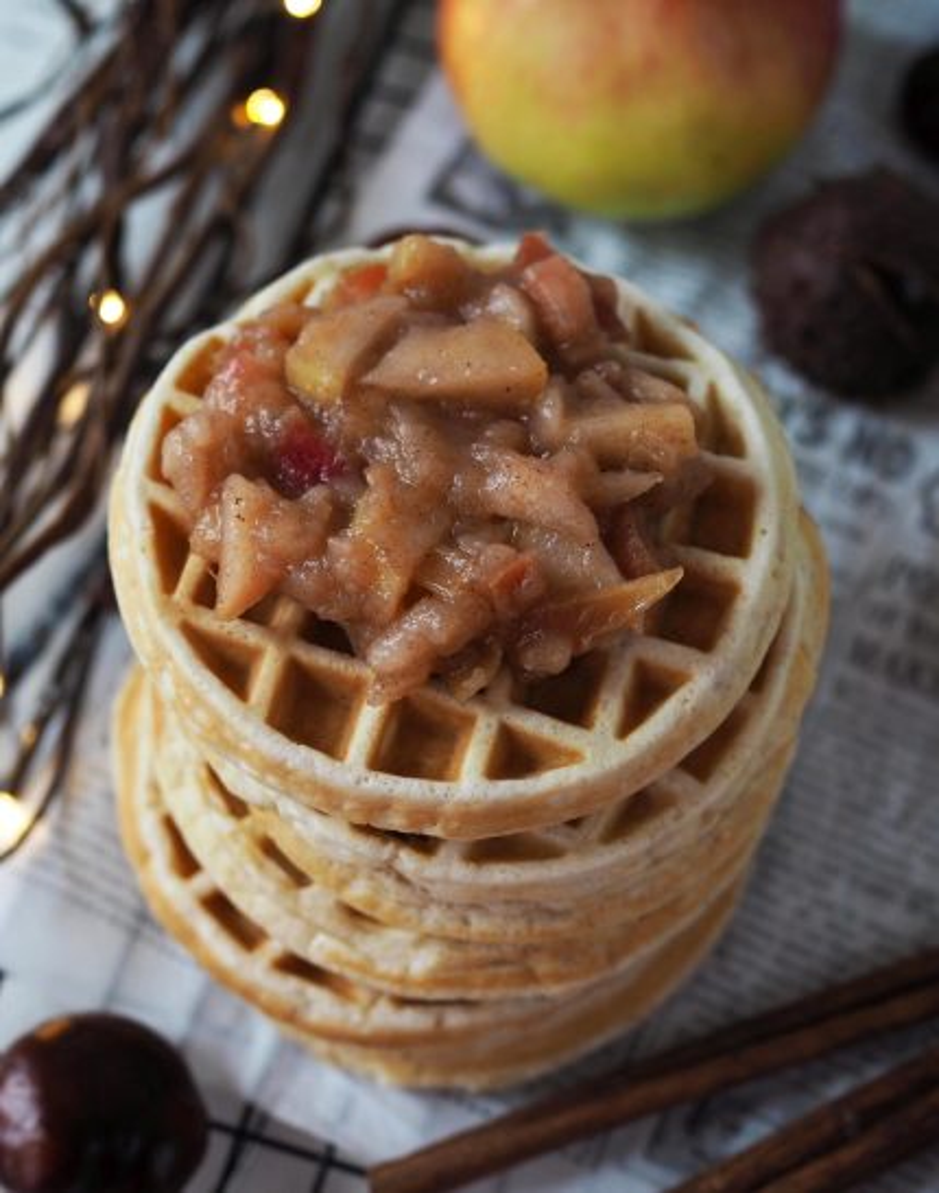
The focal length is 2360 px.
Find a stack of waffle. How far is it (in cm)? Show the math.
Position in the image: (472, 798)
Edges: (138, 870), (819, 647)
Size in pixels = sqrt((819 - 138)^2 + (870 - 647)^2) = 717 px
Physical size: about 11.0 cm
Depth = focal length * physical size / size in pixels = 2360 * 11.0 / 717 = 36.2 cm
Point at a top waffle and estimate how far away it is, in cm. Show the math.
Position in the image: (512, 724)
Edges: (138, 652), (787, 599)
Size in pixels = sqrt((787 - 138)^2 + (652 - 599)^2) = 651 px
Physical size: about 9.7 cm
Depth = focal length * physical size / size in pixels = 2360 * 9.7 / 651 = 35.2 cm
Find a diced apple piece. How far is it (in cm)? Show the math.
Position in the image: (464, 365)
Edges: (365, 374), (547, 368)
Size in pixels = sqrt((547 - 365)^2 + (374 - 368)^2) = 182 px
Physical size: about 2.7 cm
Depth = focal length * physical size / size in pixels = 2360 * 2.7 / 182 = 35.0 cm
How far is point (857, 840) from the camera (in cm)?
44.0
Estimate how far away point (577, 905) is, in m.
0.37
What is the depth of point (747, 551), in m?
0.36
